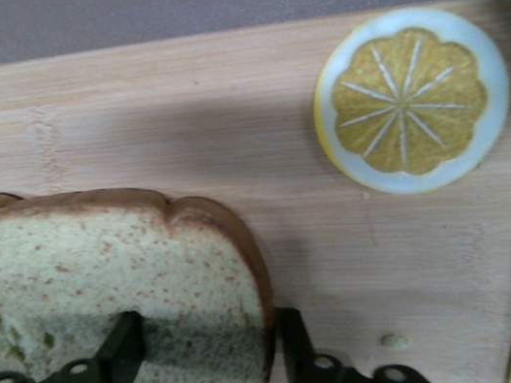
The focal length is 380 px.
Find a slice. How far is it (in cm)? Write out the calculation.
Location: (413, 90)
Edges: (348, 37), (475, 164)
Apparent span = sqrt((475 - 348)^2 + (164 - 37)^2) = 180 px
True span: about 6.0 cm
Depth = focal length * true span / apparent span = 380 * 6.0 / 180 = 12.7 cm
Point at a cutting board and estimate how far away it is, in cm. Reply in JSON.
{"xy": [200, 114], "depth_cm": 13.7}
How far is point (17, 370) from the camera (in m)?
0.164
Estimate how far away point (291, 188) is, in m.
0.139
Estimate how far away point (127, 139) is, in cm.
14.5
